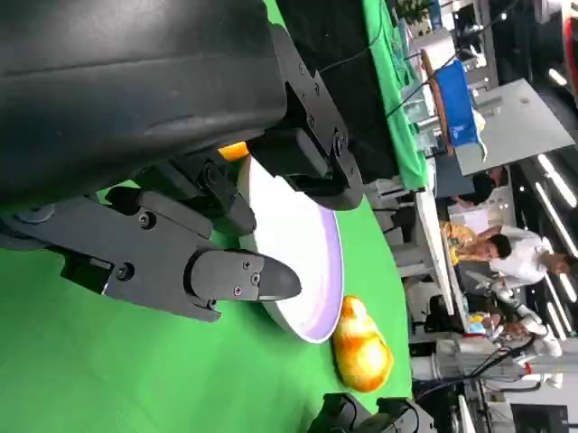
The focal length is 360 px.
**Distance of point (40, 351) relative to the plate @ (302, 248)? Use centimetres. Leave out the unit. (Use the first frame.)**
25.5

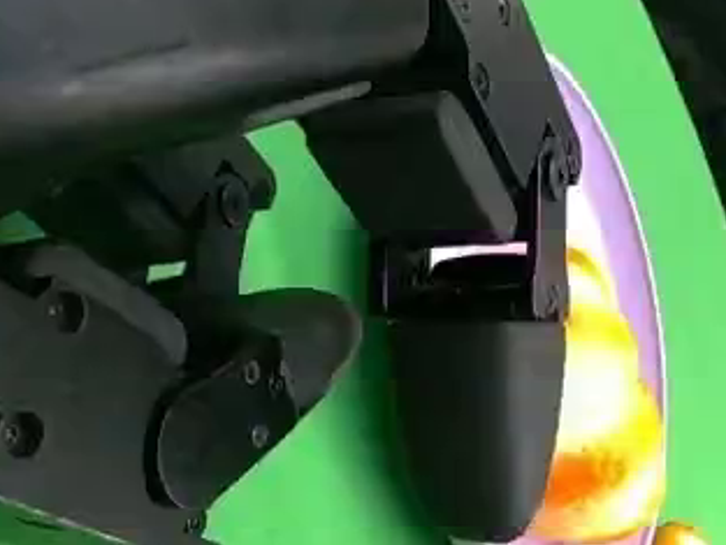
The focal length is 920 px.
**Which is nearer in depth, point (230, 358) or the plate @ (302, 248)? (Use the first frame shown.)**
point (230, 358)

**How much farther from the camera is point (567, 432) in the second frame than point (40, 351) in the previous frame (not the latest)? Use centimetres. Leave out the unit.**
12.7

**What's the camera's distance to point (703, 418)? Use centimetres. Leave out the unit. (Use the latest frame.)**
50.0

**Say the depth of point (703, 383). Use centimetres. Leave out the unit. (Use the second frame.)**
51.1

